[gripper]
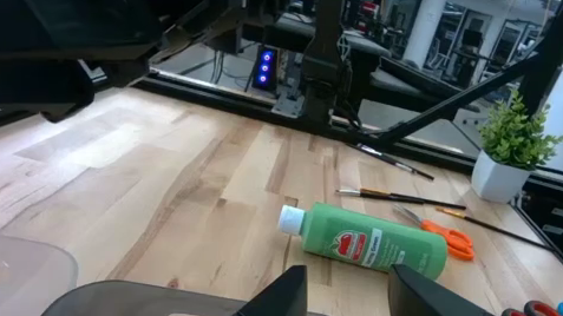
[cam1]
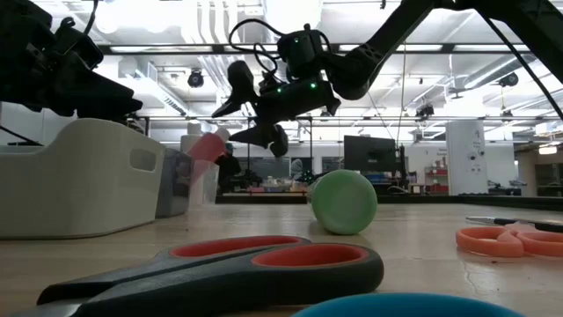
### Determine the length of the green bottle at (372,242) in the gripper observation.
16.1 cm

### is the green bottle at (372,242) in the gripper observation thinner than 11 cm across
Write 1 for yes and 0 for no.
1

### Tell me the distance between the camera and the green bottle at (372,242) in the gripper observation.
35.4 cm

